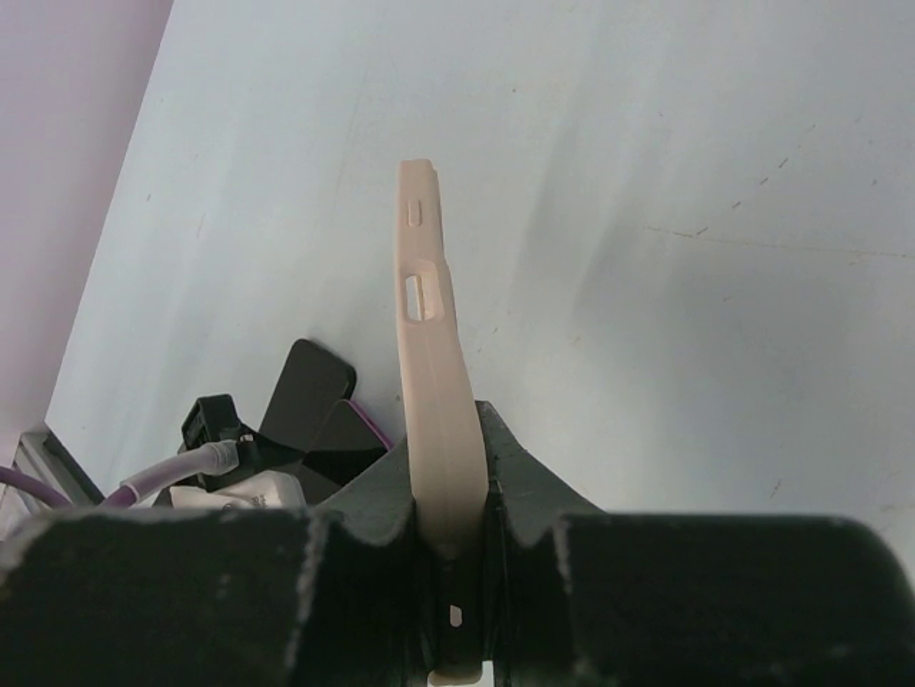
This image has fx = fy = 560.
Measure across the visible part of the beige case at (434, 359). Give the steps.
Physical size ≈ 1.2 cm
Edge pixels: (400, 363), (461, 356)
Size in pixels = sqrt((461 - 400)^2 + (363 - 356)^2) = 61 px
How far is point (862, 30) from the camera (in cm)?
25.4
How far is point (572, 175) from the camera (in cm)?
33.1
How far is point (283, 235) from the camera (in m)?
0.489
